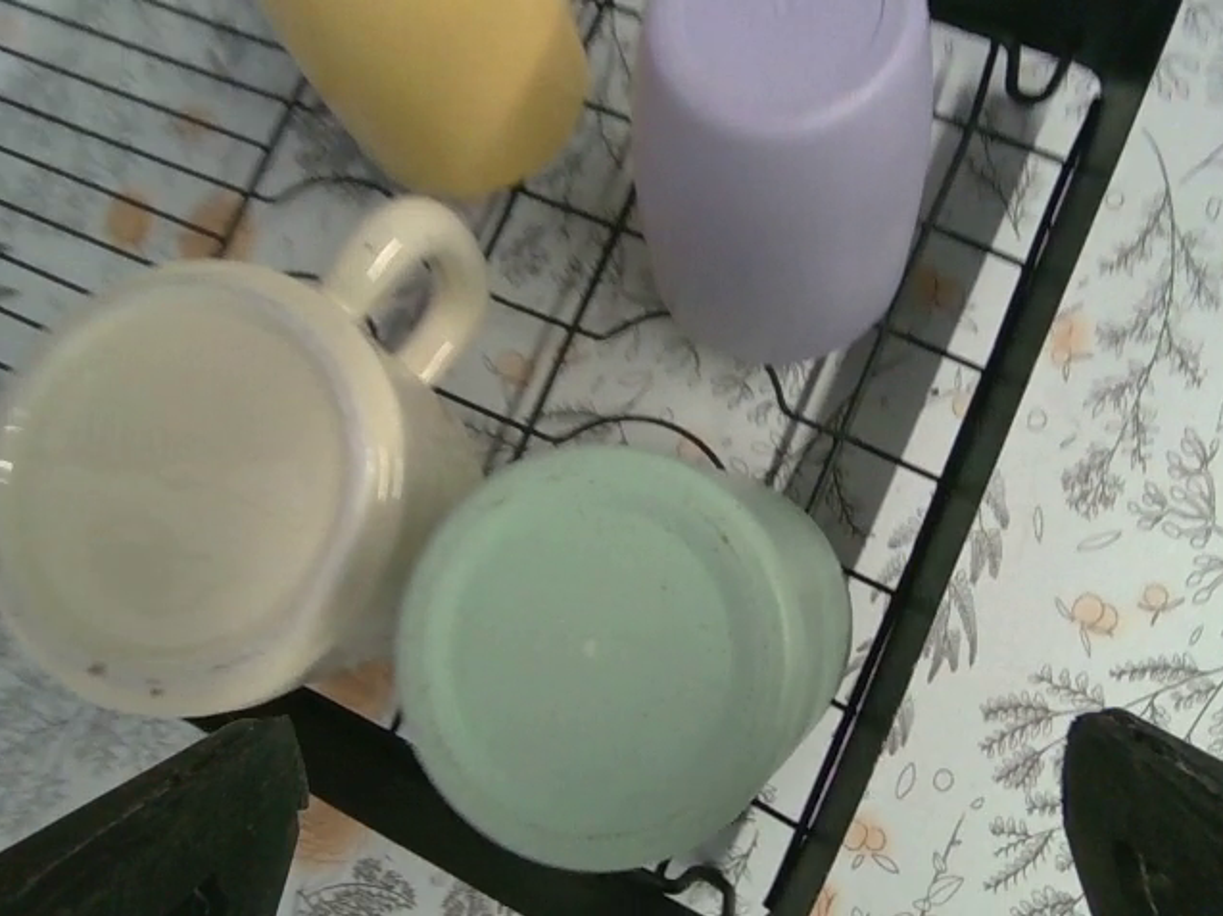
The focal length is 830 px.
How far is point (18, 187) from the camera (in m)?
0.33
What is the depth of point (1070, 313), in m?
0.27
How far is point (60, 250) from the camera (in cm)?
31.9
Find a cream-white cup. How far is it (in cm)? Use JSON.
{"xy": [189, 509], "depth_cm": 17.8}
